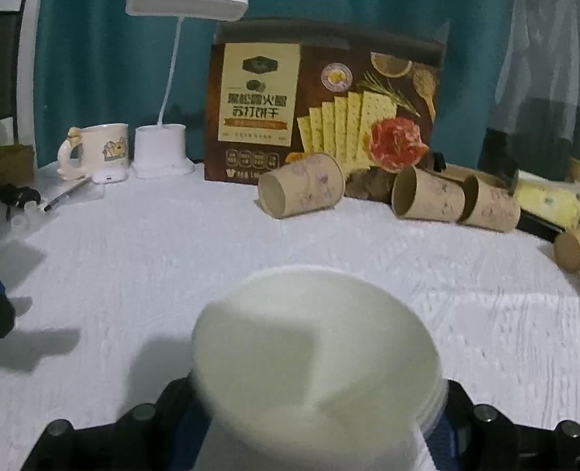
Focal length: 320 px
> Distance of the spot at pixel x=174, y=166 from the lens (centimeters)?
Looks like 55.0 cm.
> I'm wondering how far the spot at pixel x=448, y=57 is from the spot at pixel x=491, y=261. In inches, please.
I'd say 14.8 in.
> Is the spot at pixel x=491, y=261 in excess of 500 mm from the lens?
No.
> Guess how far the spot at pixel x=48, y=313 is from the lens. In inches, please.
It's 7.8 in away.
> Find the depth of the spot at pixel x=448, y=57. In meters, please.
The depth is 0.459 m.
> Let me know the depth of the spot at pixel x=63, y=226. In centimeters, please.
Around 33.2 cm.
